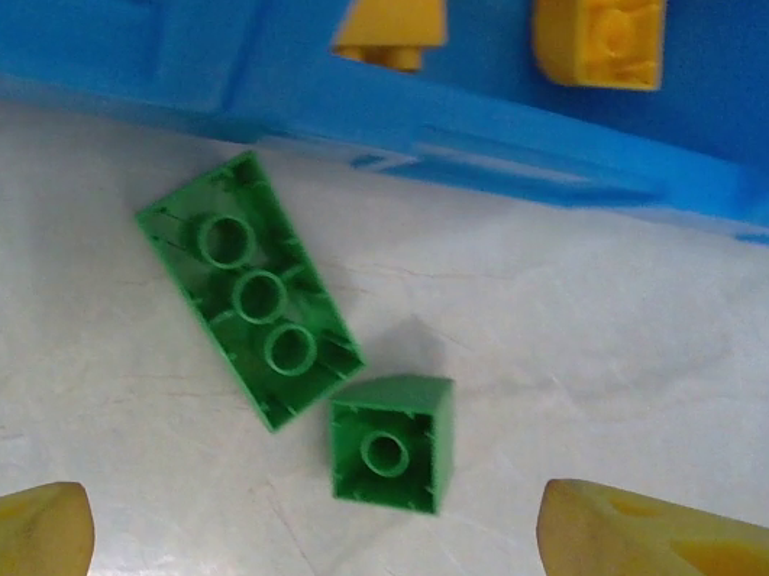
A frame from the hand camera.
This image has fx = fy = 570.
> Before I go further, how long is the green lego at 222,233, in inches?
2.5 in or so.
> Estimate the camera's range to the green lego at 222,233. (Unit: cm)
Somewhere near 14.0 cm.
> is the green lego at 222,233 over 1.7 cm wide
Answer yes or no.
yes
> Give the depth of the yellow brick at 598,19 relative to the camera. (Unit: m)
Somewhere near 0.165 m.
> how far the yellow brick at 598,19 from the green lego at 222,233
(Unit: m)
They're about 0.127 m apart.
